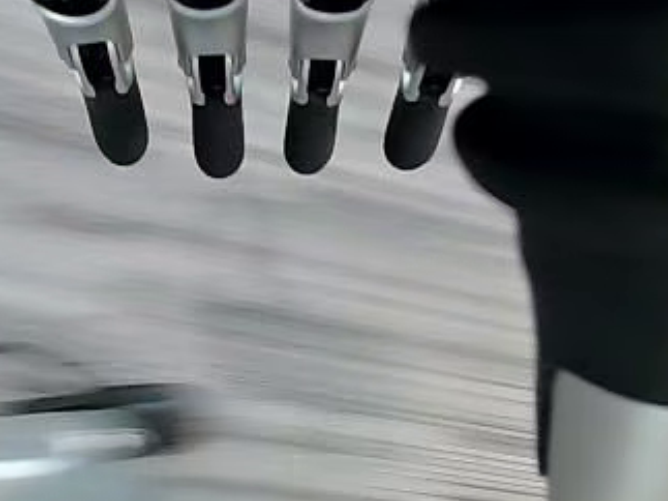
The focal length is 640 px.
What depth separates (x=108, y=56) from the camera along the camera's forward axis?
13.6cm

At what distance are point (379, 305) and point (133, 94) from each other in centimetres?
48.9

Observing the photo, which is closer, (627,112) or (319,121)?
(627,112)

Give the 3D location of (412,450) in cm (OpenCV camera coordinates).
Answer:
(7.6, 19.6, 62.0)

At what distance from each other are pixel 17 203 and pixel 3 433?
19.8 cm

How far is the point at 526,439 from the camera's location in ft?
2.208

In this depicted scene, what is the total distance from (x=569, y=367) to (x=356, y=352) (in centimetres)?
49.4

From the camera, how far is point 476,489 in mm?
642

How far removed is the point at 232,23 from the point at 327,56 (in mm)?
23

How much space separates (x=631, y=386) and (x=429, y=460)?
54.2 centimetres

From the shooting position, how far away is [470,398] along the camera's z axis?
2.139 ft

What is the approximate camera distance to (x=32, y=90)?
1.840 ft

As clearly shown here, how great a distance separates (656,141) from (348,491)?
0.568m

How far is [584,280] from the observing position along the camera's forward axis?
4.21 inches

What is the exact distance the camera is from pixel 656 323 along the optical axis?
0.346ft

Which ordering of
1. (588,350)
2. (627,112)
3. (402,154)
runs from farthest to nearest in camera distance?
(402,154)
(588,350)
(627,112)

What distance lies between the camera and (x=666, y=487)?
127 millimetres

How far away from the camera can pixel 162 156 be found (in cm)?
56.4

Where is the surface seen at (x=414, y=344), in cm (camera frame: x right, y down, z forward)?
(7.8, 9.4, 63.6)

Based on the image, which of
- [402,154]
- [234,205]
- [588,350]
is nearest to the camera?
[588,350]

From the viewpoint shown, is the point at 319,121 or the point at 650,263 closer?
the point at 650,263

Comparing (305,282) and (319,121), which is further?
(305,282)

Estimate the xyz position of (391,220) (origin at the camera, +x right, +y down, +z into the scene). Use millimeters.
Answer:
(54, -28, 643)
